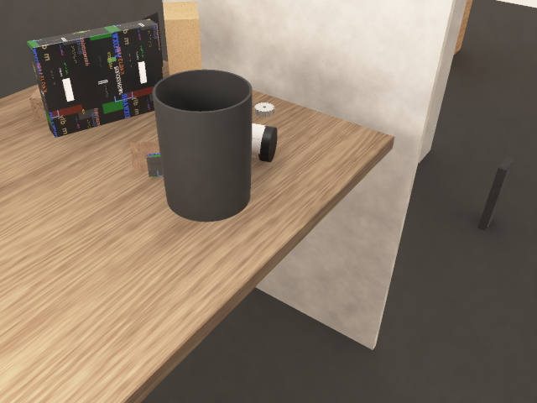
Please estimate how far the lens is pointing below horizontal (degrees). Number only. 37
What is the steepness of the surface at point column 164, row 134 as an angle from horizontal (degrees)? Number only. 89
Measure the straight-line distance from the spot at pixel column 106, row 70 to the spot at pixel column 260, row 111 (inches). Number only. 12.1
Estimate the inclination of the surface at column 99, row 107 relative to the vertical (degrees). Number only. 0
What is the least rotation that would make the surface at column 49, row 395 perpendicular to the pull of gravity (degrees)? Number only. 0
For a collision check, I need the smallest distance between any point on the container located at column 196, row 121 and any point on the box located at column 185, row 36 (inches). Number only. 11.2
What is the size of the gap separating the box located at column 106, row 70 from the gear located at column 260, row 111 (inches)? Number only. 7.2
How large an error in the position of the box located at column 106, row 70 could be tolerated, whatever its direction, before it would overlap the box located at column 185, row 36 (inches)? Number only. 1.0
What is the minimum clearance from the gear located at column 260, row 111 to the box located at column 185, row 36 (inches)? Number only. 4.8
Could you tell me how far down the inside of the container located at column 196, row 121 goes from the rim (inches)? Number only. 7.1
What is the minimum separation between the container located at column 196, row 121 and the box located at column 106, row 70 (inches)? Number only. 9.7
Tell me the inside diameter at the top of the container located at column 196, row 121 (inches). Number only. 5.2
